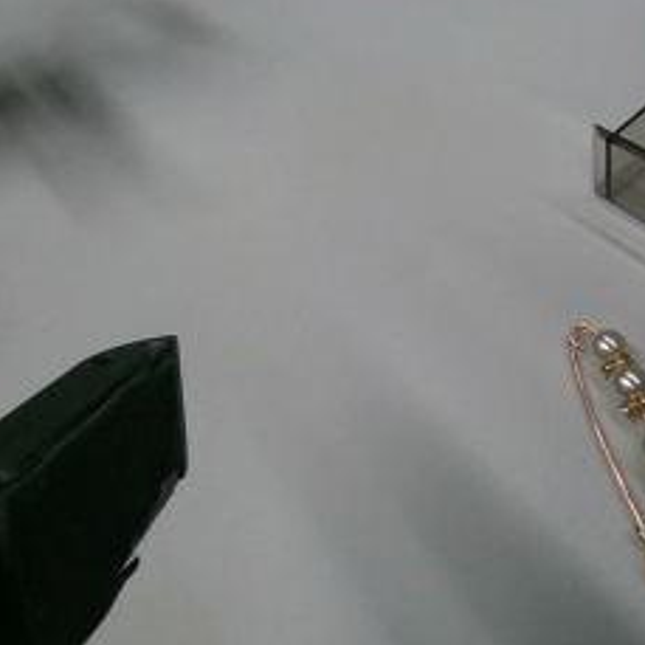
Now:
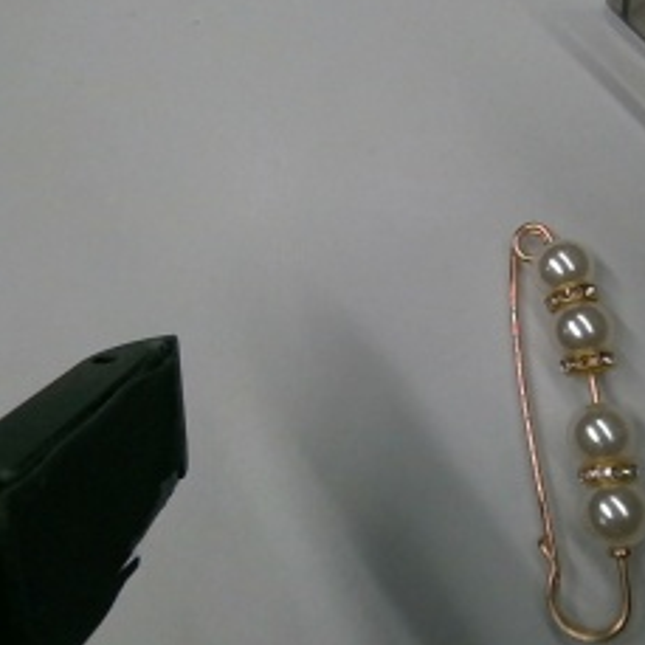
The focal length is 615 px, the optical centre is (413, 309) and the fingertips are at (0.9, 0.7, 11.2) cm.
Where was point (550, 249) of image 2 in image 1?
[597, 336]
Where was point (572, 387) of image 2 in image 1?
[633, 425]
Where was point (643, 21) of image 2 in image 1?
[621, 199]
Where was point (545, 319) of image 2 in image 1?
[603, 385]
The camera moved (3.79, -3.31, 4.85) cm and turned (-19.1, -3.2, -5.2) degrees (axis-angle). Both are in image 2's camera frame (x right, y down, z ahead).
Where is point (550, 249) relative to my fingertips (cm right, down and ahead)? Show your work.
In image 1: (597, 336)
Lens distortion: small
Without the rotation = (597, 336) rotated by (19.1, 3.2, 5.2) degrees = (649, 144)
Parallax in y = 144 - 249 = -105 px
Pixels from centre = 144 - 309 = -165 px
Depth = (focal length * move down - pixels from centre * move ahead) / parallax = (615 * (-3.31) - (-165) * 4.85) / (-105) = (-2035.65 - (-800.25)) / (-105) = -1235.4 / (-105) = 11.8 cm
Right of the camera = (x - centre x) * depth / focal length = (550 - 413) * 11.8 / 615 = 2.6 cm
Down from the camera = (y - centre y) * depth / focal length = (249 - 309) * 11.8 / 615 = -1.2 cm
Offset = (right, down, depth) - fingertips = (2.6, -1.2, 11.8) - (0.9, 0.7, 11.2) = (1.7, -1.9, 0.6) cm
Between the fingers? maybe
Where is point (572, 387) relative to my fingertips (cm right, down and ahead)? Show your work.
In image 1: (633, 425)
Lens distortion: small
Without the rotation = (633, 425) rotated by (19.1, 3.2, 5.2) degrees = (668, 240)
Parallax in y = 240 - 387 = -147 px
Pixels from centre = 240 - 309 = -69 px
Depth = (focal length * move down - pixels from centre * move ahead) / parallax = (615 * (-3.31) - (-69) * 4.85) / (-147) = (-2035.65 - (-334.65)) / (-147) = -1701 / (-147) = 11.6 cm
Right of the camera = (x - centre x) * depth / focal length = (572 - 413) * 11.6 / 615 = 3.0 cm
Down from the camera = (y - centre y) * depth / focal length = (387 - 309) * 11.6 / 615 = 1.5 cm
Offset = (right, down, depth) - fingertips = (3.0, 1.5, 11.6) - (0.9, 0.7, 11.2) = (2.1, 0.8, 0.4) cm
Between the fingers? maybe
